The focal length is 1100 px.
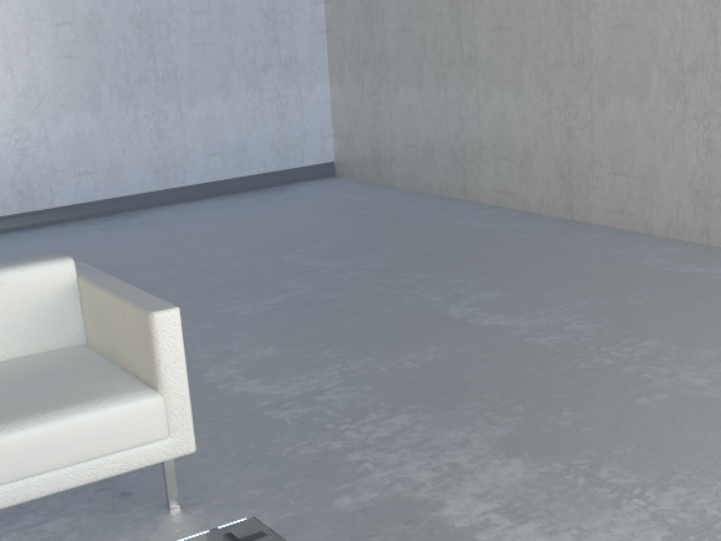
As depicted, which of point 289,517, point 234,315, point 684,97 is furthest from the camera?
point 684,97

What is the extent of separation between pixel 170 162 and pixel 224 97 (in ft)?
2.06

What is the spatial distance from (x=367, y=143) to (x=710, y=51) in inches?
126

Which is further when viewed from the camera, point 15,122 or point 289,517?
point 15,122

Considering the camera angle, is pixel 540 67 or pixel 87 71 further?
pixel 87 71

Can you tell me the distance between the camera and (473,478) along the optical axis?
3229mm

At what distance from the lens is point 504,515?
2987 mm

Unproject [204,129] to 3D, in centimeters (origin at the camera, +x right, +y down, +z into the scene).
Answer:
(-114, -102, 811)

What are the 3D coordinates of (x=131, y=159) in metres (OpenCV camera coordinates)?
(-1.63, -0.78, 7.83)

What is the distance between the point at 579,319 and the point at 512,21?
8.74 ft

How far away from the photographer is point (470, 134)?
7284 mm

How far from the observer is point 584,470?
3.24m

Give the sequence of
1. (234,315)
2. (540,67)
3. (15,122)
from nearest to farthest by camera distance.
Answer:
(234,315) → (540,67) → (15,122)

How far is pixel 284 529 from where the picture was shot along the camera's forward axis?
2980 millimetres

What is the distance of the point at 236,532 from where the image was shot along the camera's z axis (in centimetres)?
257

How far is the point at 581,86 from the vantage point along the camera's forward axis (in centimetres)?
638

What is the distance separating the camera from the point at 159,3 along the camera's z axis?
25.5 ft

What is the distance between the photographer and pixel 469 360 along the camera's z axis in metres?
4.27

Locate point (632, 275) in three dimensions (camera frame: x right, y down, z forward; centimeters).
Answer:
(129, 3, 532)

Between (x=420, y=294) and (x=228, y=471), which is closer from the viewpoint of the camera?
(x=228, y=471)

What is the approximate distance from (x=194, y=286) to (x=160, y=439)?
265 centimetres

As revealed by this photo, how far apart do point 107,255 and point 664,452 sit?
13.3 ft

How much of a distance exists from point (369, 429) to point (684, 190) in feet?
9.64
